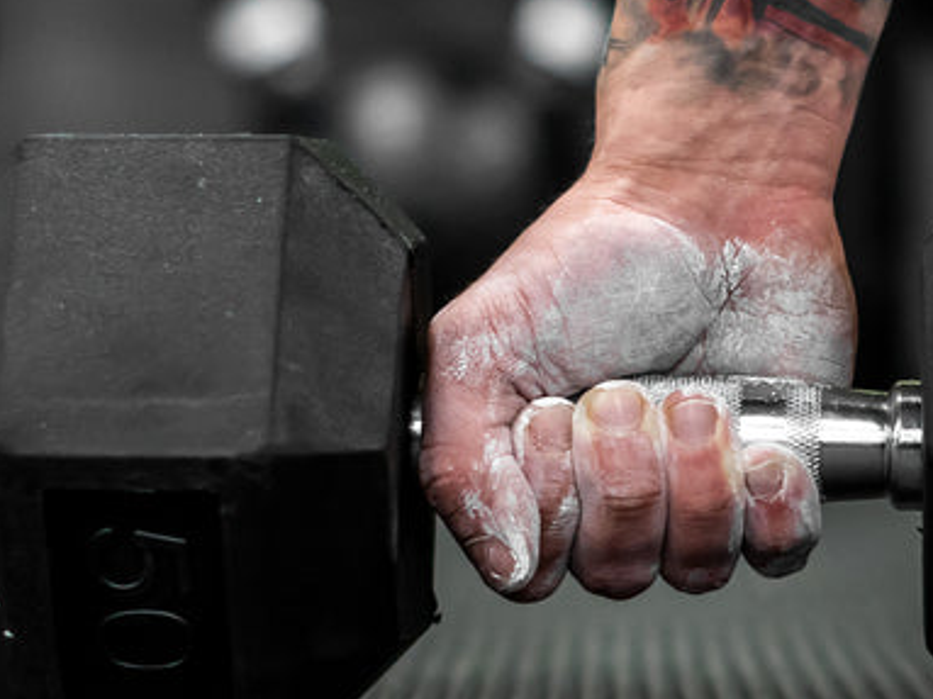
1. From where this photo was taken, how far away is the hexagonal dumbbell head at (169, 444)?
The depth is 84.6 cm.
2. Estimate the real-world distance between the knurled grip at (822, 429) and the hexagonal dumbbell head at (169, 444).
Roughly 16.4 cm in a straight line.
